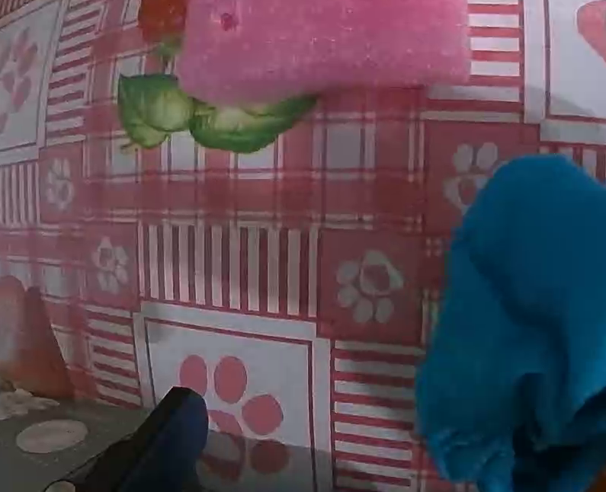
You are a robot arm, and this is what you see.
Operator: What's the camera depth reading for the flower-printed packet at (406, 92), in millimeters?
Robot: Not in this picture
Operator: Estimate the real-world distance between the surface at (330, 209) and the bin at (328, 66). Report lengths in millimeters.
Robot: Can't see any bin
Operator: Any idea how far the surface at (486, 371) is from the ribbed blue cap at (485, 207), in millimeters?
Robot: Not in frame
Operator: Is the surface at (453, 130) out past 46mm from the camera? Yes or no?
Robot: Yes
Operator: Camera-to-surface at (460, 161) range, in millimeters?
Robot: 111
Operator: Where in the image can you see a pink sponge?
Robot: (331, 6)
